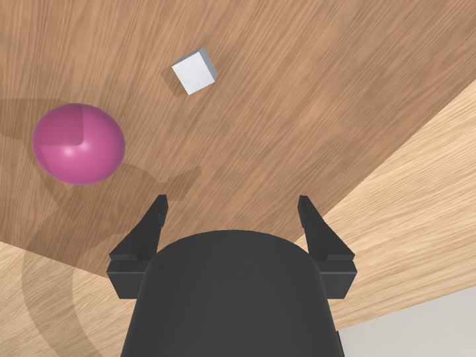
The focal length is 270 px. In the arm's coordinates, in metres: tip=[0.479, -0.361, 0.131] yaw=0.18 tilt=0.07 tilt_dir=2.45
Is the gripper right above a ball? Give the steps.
Ball: pixel (78, 143)
Going straight down, the gripper lands at: (239, 119)
Error right in the image ≈ -0.113 m
Error up in the image ≈ 0.003 m
Image right, in the arm's axes = (cos(yaw), sin(yaw)) = (cos(0.18), sin(0.18)) = (0.984, 0.179)
Image up, in the arm's axes = (-sin(yaw), cos(yaw)) = (-0.179, 0.984)
Move = error right * image right + error up * image up = -0.113 * (0.984, 0.179) + 0.003 * (-0.179, 0.984) = (-0.112, -0.017) m
New position = tip + move = (0.479, -0.361) + (-0.112, -0.017) = (0.367, -0.378) m
Length of the move = sqrt((-0.112)^2 + (-0.017)^2) = 0.113 m
Lined up (within 0.02 m)? 0.113 >= 0.02, so no
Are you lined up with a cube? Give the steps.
Cube: pixel (195, 70)
Going straight down, the gripper lands at: (239, 119)
Error right in the image ≈ -0.032 m
Error up in the image ≈ 0.047 m
Image right, in the arm's axes = (cos(yaw), sin(yaw)) = (cos(0.18), sin(0.18)) = (0.984, 0.179)
Image up, in the arm's axes = (-sin(yaw), cos(yaw)) = (-0.179, 0.984)
Move = error right * image right + error up * image up = -0.032 * (0.984, 0.179) + 0.047 * (-0.179, 0.984) = (-0.040, 0.041) m
New position = tip + move = (0.479, -0.361) + (-0.040, 0.041) = (0.439, -0.320) m
Length of the move = sqrt((-0.040)^2 + 0.041^2) = 0.057 m
Lined up (within 0.02 m)? 0.057 >= 0.02, so no
